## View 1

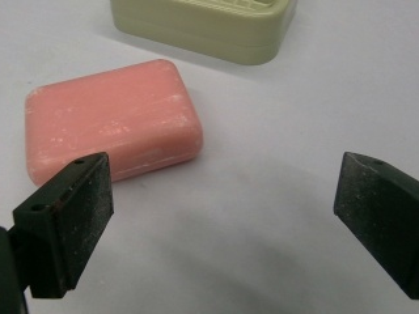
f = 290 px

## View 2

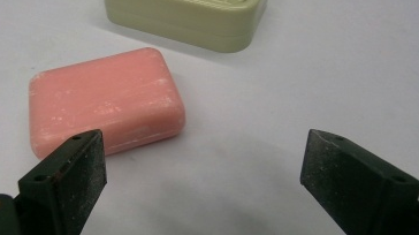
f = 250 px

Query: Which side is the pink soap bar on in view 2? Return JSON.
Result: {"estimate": "left"}
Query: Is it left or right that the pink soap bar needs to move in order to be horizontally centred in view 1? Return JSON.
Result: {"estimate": "right"}
